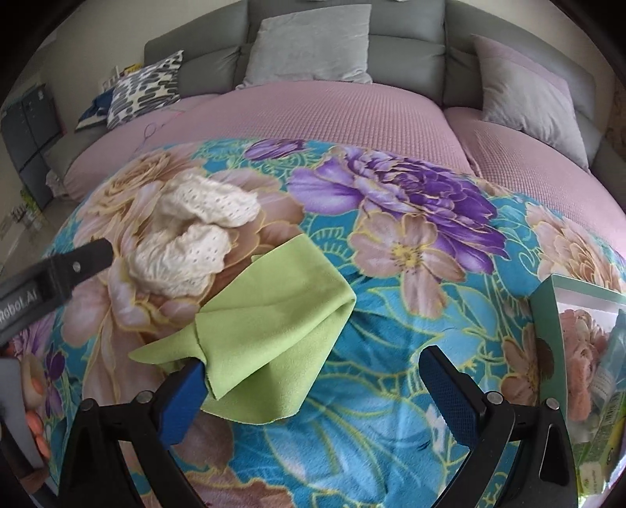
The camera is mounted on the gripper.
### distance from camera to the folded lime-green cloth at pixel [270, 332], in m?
It's 0.116 m away.

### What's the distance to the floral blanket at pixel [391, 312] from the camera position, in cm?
13.5 cm or so.

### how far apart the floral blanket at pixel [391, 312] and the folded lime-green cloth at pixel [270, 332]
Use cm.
About 7.0 cm, straight-line.

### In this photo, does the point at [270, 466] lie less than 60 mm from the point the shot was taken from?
no

